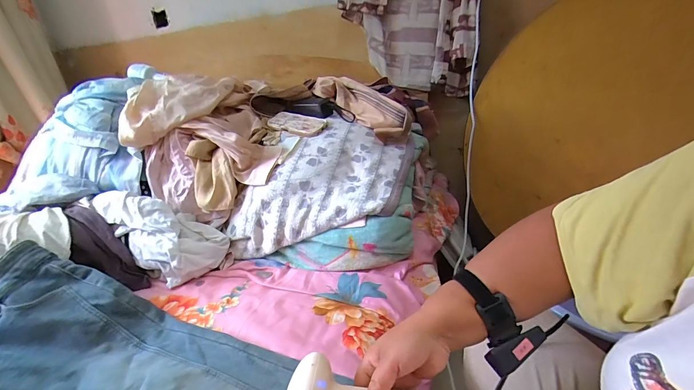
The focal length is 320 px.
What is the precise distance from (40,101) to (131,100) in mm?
858

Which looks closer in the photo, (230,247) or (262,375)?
(262,375)

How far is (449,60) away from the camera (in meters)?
1.165

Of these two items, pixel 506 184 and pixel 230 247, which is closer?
pixel 230 247

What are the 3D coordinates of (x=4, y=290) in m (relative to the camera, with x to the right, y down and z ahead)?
(-0.601, 0.168, 0.569)

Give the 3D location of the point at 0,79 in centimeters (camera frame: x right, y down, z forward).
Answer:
(-134.7, -45.0, 126.0)

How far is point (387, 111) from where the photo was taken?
867 mm

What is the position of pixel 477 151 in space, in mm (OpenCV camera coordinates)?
(421, -142, 1050)

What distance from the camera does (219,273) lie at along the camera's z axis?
0.739m

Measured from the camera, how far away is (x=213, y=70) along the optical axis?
1.366 metres

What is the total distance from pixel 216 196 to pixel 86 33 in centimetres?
144.0

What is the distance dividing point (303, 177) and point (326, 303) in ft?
0.951

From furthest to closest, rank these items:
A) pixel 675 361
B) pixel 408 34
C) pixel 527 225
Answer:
pixel 408 34 > pixel 527 225 > pixel 675 361

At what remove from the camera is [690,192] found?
242mm

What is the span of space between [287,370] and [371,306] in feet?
0.667

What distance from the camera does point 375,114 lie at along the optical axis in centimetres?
88.3

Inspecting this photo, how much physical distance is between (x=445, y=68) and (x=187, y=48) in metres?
1.076

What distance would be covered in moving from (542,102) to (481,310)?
35.47 inches

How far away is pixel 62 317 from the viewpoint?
1.822 feet

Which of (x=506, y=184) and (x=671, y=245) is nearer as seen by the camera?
(x=671, y=245)

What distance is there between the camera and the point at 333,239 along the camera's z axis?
2.288ft

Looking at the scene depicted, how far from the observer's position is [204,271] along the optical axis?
73.3 cm

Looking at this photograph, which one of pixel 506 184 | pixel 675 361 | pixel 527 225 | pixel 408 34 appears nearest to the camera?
pixel 675 361
